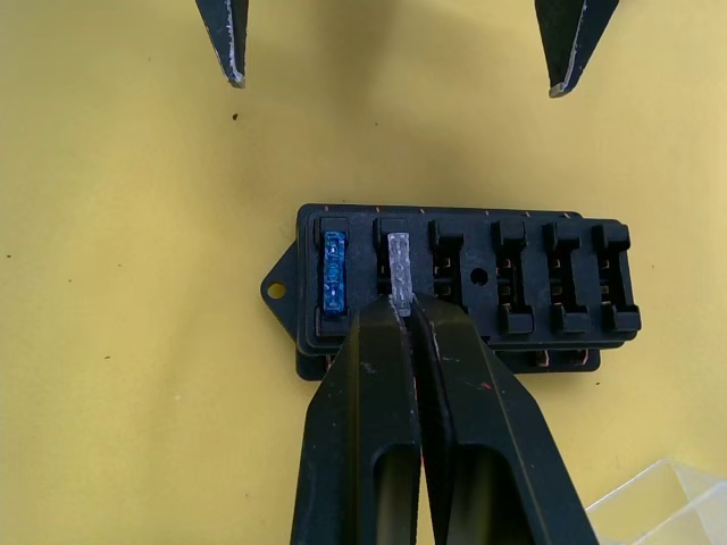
Q: I need to know: is the surface at (345,313) over 0.3 m from the camera? (Y/N)
A: N
Q: What's the depth to the black fuse box at pixel (460,290) in meters?
A: Depth: 0.116 m.
Q: Give me the depth of the grey fuse at pixel (399,263). Report lengths in meters.
A: I'd say 0.112 m.
Q: The blue fuse at pixel (332,274) — depth in meters?
A: I'd say 0.110 m.
Q: Estimate how far from the lens the surface at (571,396) is. Report lengths in meters.
A: Approximately 0.144 m.
Q: Depth ordering question: the surface at (448,328) in front of the surface at (270,190) relative to the camera? (Y/N)
A: Y
